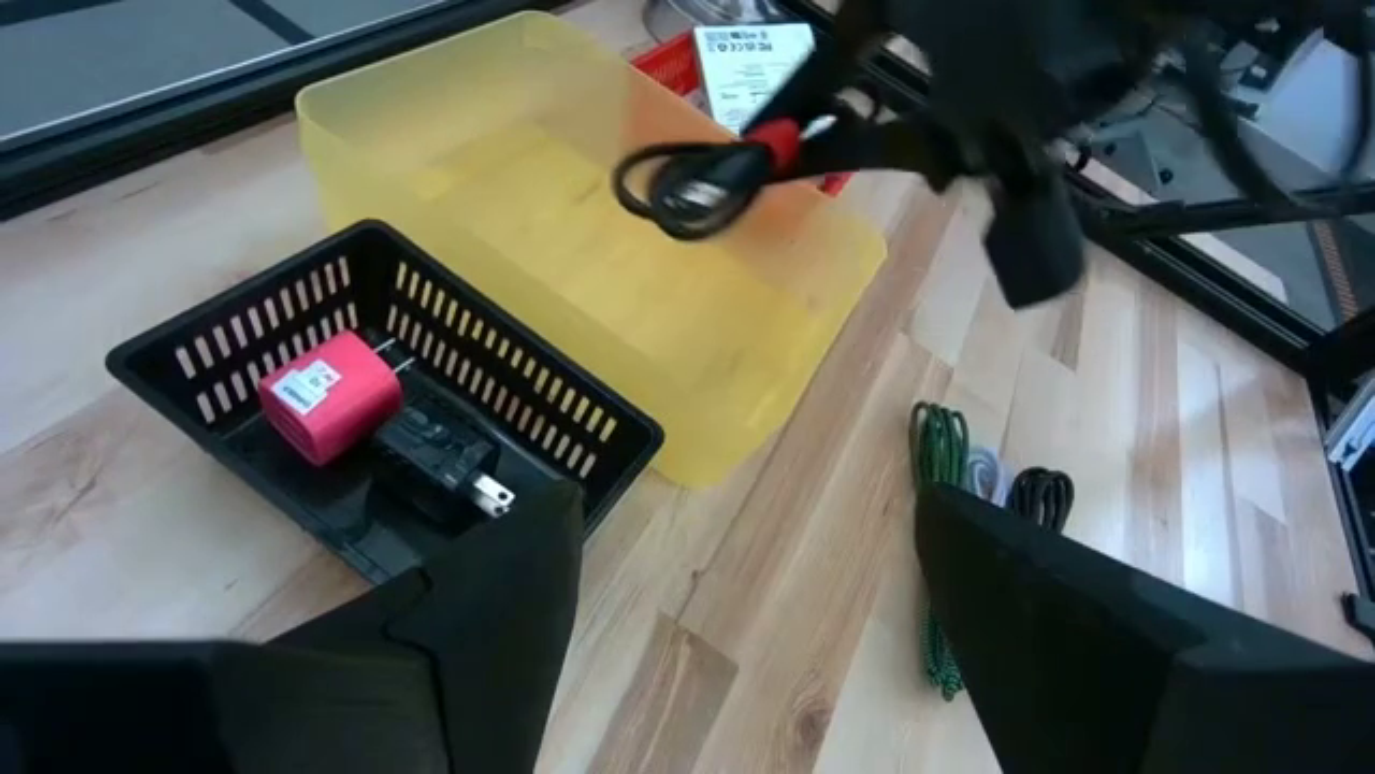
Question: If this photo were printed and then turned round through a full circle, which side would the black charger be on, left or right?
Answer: left

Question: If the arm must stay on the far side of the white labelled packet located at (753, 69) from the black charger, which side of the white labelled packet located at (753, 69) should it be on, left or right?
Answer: right

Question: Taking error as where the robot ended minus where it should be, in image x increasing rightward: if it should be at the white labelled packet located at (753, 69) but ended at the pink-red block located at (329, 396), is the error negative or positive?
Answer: negative

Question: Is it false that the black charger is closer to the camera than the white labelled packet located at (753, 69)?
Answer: no

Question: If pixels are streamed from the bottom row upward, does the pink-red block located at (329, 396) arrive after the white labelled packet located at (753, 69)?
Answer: no

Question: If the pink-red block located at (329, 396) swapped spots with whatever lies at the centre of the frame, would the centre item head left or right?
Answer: left

